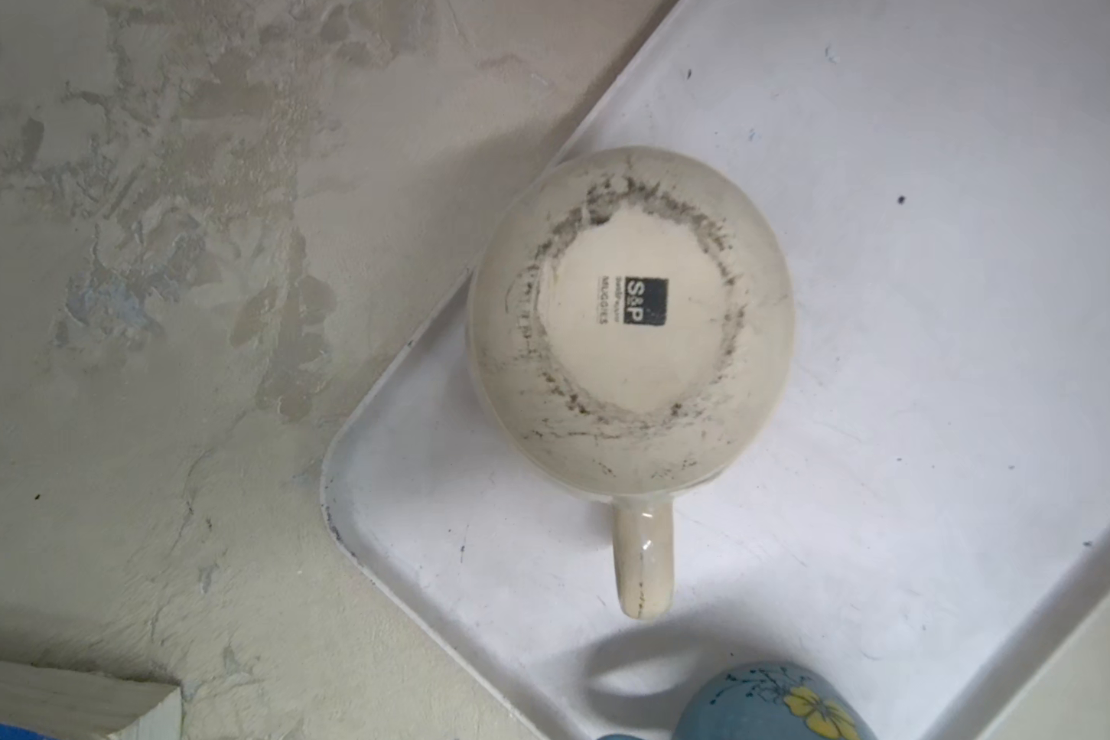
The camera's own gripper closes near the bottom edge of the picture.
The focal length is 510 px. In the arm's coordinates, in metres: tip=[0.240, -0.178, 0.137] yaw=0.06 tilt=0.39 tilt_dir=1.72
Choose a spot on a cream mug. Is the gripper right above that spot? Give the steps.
Cream mug: pixel (629, 316)
Going straight down, the gripper lands at: (593, 537)
Gap right in the picture: about 0.010 m
Gap up in the picture: about 0.075 m
Picture right, in the arm's axes = (cos(yaw), sin(yaw)) = (cos(0.06), sin(0.06)) = (0.998, 0.060)
Picture up, in the arm's axes = (-sin(yaw), cos(yaw)) = (-0.060, 0.998)
Move = gap right * picture right + gap up * picture up = 0.010 * (0.998, 0.060) + 0.075 * (-0.060, 0.998) = (0.005, 0.075) m
New position = tip + move = (0.240, -0.178) + (0.005, 0.075) = (0.245, -0.103) m
Distance to move = sqrt(0.005^2 + 0.075^2) = 0.075 m
Lined up (within 0.02 m)? 0.075 >= 0.02, so no
